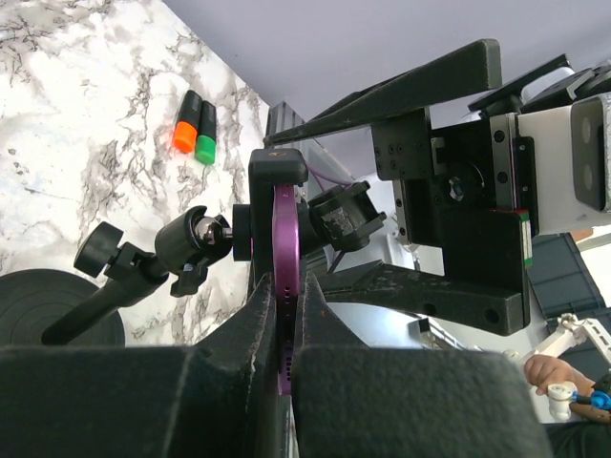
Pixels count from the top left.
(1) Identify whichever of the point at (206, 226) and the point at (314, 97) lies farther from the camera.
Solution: the point at (314, 97)
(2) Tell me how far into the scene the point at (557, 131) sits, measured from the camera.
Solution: 16.2 centimetres
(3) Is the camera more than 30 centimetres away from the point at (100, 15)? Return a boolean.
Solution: true
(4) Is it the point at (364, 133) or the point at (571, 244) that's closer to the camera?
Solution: the point at (364, 133)
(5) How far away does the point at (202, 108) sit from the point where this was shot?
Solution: 51.7 centimetres
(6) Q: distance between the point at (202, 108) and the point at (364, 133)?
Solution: 39.3 centimetres
